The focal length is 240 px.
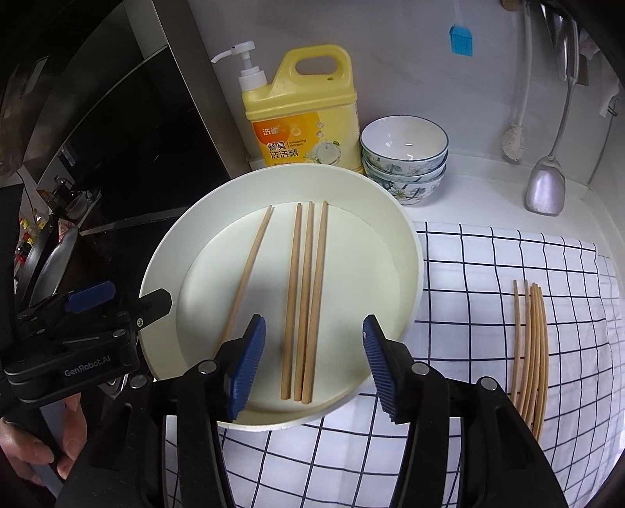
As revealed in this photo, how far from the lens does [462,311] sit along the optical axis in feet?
0.72

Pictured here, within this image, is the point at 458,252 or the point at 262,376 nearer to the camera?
the point at 262,376

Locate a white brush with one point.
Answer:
[514, 145]

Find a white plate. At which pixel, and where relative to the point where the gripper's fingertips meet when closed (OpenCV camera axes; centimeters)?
[406, 242], offset (8.3, -5.8, 7.6)

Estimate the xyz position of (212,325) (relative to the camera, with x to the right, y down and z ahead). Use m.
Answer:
(-0.112, 0.064, 0.243)

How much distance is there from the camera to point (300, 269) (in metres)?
0.26

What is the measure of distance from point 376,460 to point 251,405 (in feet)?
0.41

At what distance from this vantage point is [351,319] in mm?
220

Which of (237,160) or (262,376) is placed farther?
(237,160)

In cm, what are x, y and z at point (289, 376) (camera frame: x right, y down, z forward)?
(-2.2, 9.8, 20.0)

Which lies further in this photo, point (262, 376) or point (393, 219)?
point (393, 219)

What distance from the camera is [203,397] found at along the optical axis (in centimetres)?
6.0

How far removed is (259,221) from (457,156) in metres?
0.33

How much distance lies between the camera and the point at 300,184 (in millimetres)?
299

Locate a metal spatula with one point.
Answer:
[547, 188]

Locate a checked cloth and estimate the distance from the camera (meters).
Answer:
(488, 274), 0.235 meters

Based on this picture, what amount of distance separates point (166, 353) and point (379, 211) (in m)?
0.27

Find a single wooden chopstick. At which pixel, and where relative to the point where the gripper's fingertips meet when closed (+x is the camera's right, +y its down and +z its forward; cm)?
(247, 269), offset (-7.7, -3.3, 14.2)

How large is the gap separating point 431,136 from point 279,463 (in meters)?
0.41

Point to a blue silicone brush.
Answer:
(461, 39)

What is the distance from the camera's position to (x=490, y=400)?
0.05 metres

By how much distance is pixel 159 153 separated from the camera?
307mm

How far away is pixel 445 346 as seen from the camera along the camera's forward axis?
0.21 meters
